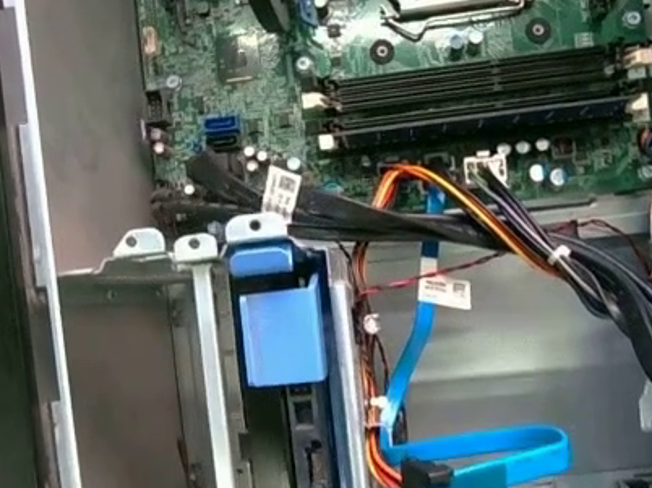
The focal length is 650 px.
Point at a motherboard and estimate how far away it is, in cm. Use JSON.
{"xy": [333, 49], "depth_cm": 31.3}
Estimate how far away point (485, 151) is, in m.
0.30
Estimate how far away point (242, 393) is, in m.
0.19
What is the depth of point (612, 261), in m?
0.25
